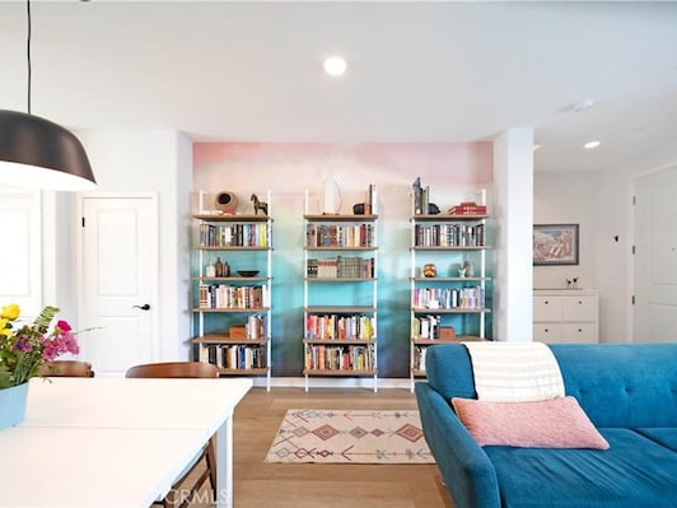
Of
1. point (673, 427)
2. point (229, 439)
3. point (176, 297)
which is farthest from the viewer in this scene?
point (176, 297)

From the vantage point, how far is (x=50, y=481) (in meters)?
0.83

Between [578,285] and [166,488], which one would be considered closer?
[166,488]

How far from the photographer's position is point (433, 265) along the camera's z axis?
3.60 m

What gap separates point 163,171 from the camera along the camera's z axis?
3.27 meters

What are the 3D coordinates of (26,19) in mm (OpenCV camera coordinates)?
(-1723, -1287, 1704)

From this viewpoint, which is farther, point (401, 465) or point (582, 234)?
point (582, 234)

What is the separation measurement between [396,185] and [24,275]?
409 centimetres

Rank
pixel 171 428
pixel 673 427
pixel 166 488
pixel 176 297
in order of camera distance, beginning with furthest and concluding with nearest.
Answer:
1. pixel 176 297
2. pixel 673 427
3. pixel 171 428
4. pixel 166 488

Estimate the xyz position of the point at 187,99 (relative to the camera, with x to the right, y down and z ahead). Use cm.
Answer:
(-125, -127, 263)

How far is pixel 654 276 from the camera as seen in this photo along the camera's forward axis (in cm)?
397

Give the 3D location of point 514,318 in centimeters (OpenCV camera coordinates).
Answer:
(173, 65, 332)

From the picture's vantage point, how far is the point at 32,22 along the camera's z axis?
170cm

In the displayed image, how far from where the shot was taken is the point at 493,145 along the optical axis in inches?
145

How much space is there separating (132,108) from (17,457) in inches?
108

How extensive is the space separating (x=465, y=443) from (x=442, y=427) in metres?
0.16

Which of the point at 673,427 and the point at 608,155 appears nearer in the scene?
the point at 673,427

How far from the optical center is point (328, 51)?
6.74 ft

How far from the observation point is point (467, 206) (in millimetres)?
3413

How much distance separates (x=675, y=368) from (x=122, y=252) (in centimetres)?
442

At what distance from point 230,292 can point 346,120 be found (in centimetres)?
207

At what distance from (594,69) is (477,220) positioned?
161 cm

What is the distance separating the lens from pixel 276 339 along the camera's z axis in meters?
3.62
